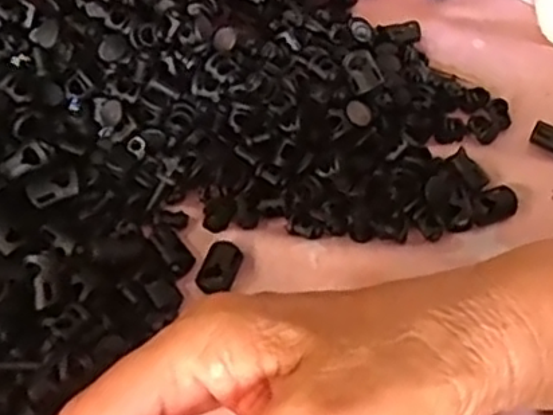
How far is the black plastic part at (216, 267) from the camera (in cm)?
29.0
